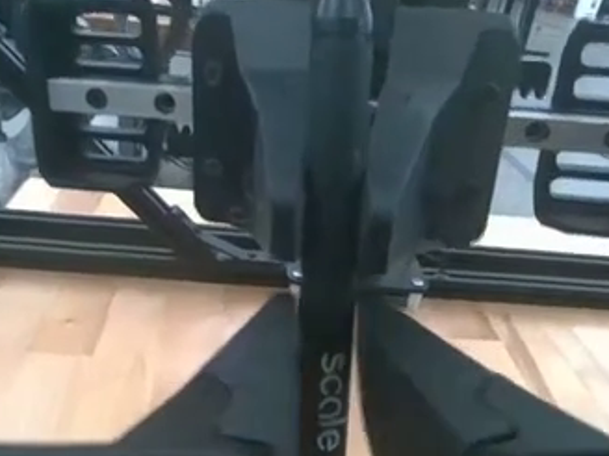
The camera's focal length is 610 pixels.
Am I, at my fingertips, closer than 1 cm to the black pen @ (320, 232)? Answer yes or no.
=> No.
